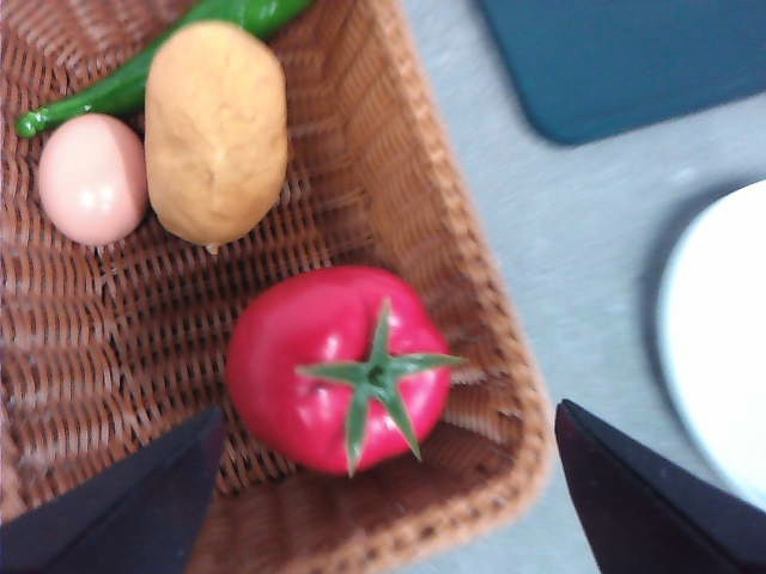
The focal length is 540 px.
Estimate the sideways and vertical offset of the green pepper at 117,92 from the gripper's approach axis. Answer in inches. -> Left by 5.0 inches, then up by 2.6 inches.
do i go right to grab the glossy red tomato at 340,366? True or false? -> False.
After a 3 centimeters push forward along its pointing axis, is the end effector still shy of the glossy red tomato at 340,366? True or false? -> True.
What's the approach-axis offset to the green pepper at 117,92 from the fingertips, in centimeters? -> 16.1 centimeters.
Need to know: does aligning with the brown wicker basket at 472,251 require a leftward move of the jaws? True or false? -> False.
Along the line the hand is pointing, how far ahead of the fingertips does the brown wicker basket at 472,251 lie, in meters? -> 0.104 meters.
